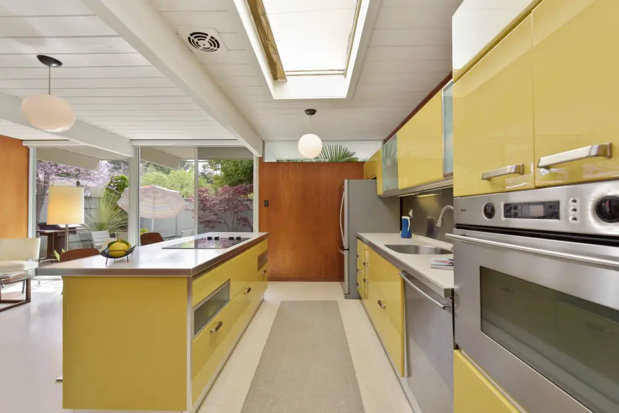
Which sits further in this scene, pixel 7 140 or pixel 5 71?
pixel 7 140

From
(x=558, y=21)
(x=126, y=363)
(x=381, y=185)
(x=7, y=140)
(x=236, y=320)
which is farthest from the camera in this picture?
(x=7, y=140)

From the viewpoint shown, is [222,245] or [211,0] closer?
[211,0]

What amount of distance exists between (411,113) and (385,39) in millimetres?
1698

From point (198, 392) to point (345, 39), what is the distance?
276 centimetres

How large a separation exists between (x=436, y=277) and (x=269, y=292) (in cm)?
325

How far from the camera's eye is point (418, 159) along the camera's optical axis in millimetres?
2203

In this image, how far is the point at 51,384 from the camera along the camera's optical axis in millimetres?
1995

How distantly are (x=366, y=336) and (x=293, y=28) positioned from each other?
109 inches

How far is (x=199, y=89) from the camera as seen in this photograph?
2.32 meters

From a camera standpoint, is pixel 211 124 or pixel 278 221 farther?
pixel 278 221

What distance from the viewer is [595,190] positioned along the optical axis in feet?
1.83

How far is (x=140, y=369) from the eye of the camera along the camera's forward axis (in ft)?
5.03

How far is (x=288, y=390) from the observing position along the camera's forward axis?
74.5 inches

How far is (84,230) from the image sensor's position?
5.18m

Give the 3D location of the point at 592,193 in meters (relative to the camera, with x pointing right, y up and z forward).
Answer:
(0.56, 0.03, 0.56)

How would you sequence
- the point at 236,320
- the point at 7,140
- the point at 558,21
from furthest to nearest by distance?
the point at 7,140 → the point at 236,320 → the point at 558,21

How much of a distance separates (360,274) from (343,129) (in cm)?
215

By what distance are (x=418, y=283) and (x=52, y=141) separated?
6.16m

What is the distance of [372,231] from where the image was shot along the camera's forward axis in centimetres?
394

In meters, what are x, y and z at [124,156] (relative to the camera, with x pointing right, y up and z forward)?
(-3.41, 0.92, 5.22)

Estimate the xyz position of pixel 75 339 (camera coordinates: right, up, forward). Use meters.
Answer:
(-1.27, -0.72, 1.54)

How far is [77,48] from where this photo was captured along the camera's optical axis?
2.14 meters
